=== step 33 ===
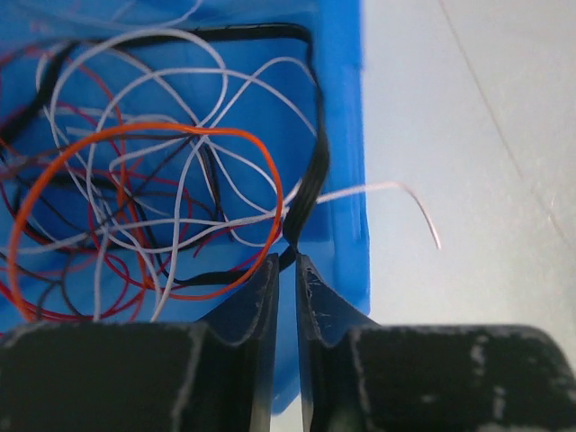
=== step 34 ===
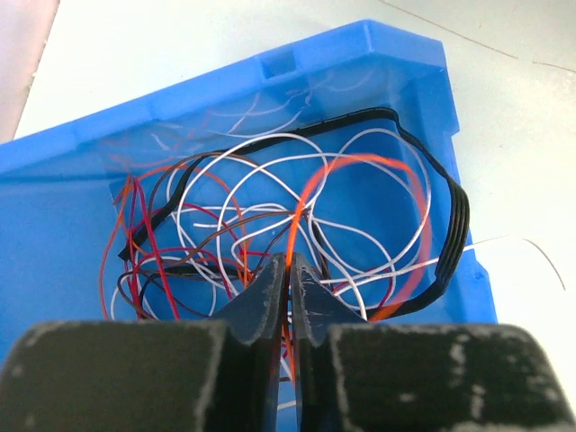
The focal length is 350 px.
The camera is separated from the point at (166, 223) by 25 centimeters.
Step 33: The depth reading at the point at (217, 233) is 22 centimeters.
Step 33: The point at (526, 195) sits 19 centimeters from the camera.
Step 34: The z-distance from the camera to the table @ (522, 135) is 20 centimeters.
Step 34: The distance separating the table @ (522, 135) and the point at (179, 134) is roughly 19 centimeters.
